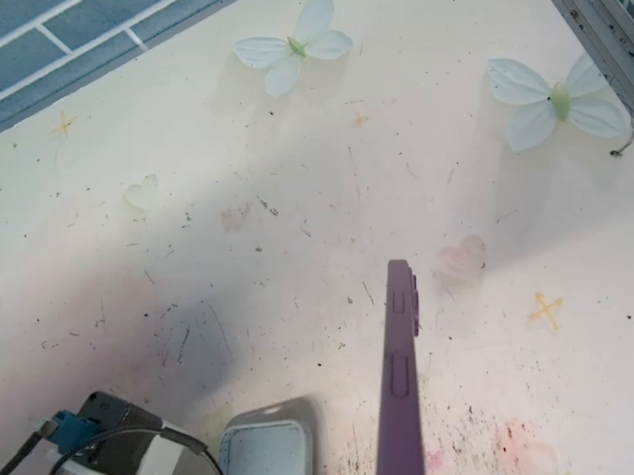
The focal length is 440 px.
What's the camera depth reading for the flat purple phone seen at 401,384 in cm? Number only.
8.9
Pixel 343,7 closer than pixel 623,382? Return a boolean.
False
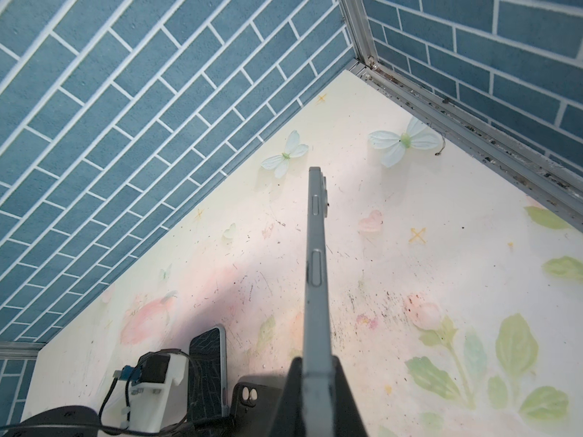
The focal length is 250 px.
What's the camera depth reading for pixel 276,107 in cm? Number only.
59.1
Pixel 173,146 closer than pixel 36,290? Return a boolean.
True
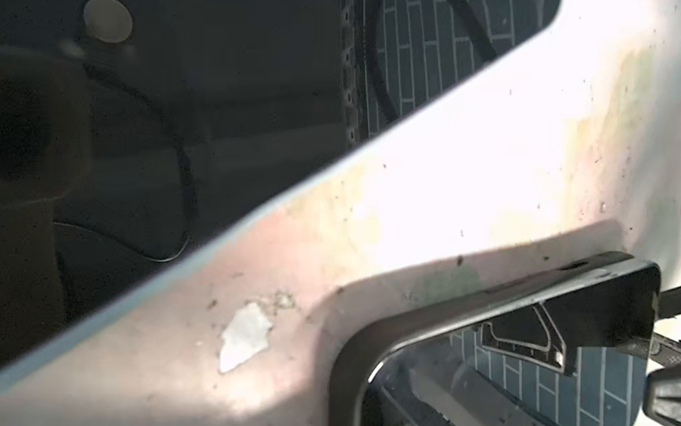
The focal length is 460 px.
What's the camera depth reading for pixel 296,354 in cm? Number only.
9.6
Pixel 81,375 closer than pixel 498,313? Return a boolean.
True
